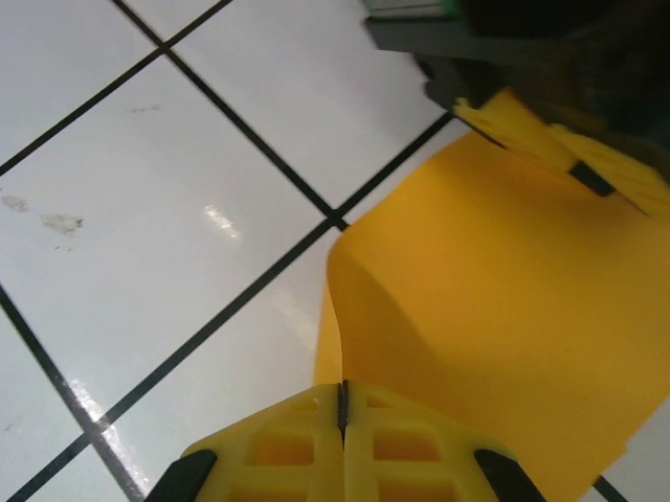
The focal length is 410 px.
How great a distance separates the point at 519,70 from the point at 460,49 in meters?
0.015

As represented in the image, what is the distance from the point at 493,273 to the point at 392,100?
0.071m

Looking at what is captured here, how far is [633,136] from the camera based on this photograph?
0.066 meters

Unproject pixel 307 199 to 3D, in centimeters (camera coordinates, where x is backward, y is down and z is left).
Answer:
(-14.1, -1.9, 0.9)

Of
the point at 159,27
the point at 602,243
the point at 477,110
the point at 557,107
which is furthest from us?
the point at 159,27

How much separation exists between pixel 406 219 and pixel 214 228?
0.213 ft

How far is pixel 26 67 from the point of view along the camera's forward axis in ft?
0.540

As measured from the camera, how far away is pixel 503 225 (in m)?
0.134

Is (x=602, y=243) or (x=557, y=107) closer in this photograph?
(x=557, y=107)

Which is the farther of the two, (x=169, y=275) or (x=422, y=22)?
(x=169, y=275)

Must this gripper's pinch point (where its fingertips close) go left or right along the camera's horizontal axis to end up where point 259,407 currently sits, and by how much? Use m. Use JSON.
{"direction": "left", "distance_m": 0.025}

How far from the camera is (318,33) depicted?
160 millimetres

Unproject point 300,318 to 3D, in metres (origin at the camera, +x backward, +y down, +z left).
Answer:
(-0.130, 0.020, 0.011)

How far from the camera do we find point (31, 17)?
6.74 inches

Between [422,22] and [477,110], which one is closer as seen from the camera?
[422,22]

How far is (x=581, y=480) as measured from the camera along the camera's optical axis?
11.3 centimetres

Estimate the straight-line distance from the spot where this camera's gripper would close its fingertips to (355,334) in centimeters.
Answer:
3.8

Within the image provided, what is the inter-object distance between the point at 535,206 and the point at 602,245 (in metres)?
0.024

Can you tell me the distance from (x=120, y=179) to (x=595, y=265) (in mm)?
163

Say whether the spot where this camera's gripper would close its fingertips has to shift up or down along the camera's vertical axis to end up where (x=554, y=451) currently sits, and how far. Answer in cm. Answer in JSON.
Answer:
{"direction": "down", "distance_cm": 2.1}

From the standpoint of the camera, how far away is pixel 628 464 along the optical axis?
114mm

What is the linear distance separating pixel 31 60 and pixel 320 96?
0.120m

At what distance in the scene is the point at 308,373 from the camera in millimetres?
126

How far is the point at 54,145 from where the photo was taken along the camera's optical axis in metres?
0.154

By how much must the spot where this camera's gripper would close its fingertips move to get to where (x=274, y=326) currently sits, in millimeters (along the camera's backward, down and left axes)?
(-37, -12, 21)

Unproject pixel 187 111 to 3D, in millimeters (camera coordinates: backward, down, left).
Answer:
(-154, -54, 55)

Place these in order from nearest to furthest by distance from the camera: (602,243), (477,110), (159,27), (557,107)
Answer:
(557,107), (477,110), (602,243), (159,27)
